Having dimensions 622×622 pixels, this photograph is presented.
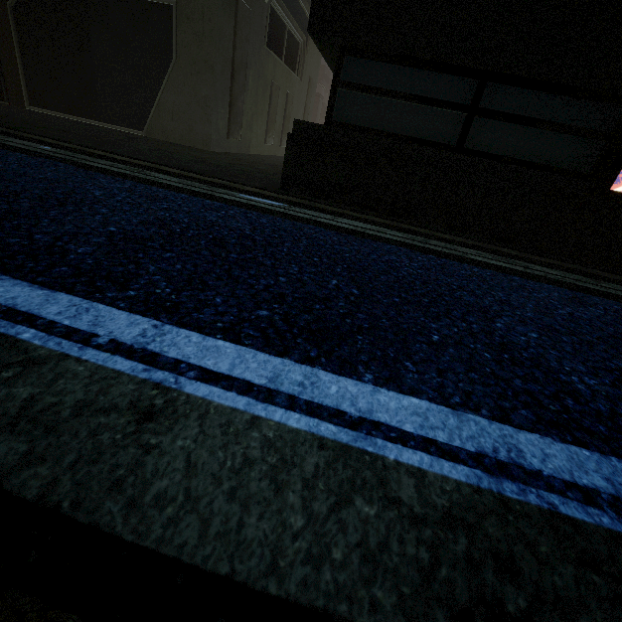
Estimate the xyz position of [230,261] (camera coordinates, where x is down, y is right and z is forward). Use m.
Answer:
(-0.32, -0.52, 2.05)

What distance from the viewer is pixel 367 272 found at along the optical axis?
2.39 metres

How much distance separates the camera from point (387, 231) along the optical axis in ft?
13.2

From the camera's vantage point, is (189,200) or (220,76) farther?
(220,76)

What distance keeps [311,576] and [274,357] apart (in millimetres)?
710

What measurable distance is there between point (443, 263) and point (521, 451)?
231 centimetres

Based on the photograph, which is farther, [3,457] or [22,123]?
[22,123]

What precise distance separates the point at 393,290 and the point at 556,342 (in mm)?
1009

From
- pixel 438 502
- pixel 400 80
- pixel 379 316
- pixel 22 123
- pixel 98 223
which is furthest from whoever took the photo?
pixel 22 123

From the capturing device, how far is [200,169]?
5.34m

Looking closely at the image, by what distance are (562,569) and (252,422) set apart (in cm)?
83

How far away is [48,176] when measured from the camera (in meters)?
3.10

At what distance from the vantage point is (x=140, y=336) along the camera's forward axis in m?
1.20

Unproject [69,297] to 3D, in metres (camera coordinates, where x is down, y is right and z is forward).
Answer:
(-0.06, -1.02, 1.33)

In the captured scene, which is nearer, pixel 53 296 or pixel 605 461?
pixel 605 461

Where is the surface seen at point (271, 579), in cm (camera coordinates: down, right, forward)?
(54, -8, 64)

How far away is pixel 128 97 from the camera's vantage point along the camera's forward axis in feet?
30.4

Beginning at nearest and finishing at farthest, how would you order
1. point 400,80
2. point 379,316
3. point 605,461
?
point 605,461 < point 379,316 < point 400,80

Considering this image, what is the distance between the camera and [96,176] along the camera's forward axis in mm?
3528

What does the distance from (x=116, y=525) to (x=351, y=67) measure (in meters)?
5.58

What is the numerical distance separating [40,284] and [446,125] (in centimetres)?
513

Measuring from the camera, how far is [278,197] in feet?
15.0

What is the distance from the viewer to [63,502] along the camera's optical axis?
69 centimetres
